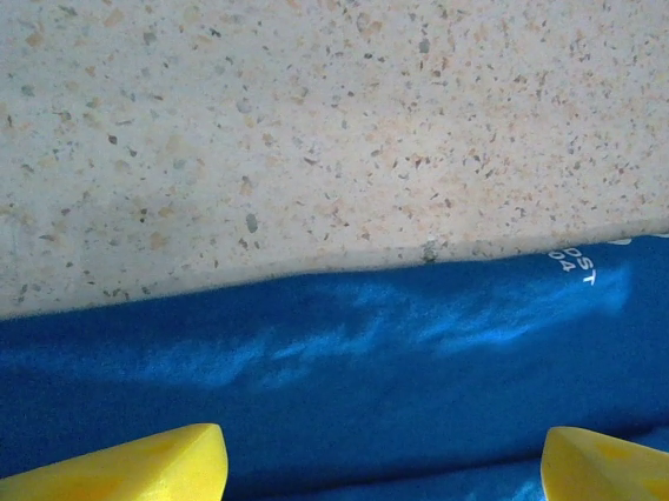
Input: the depth at the blue cloth at (389, 365) in millimetres?
Output: 155 millimetres
Input: The blue cloth at (389, 365), left or right of the fingertips, and how much in millimetres?
Output: right: 2 millimetres
